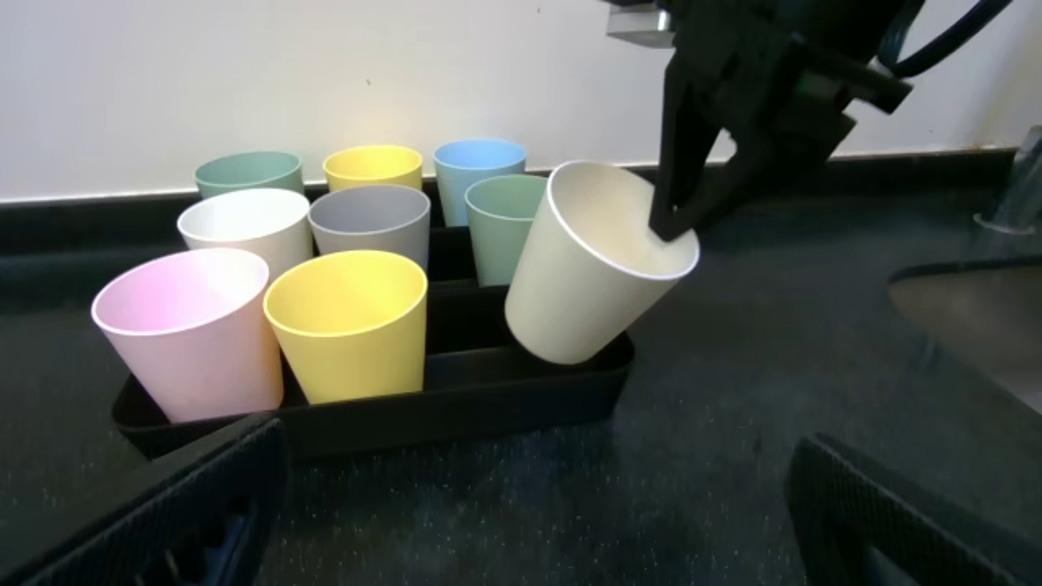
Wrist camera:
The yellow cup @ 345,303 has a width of 6.8 cm.
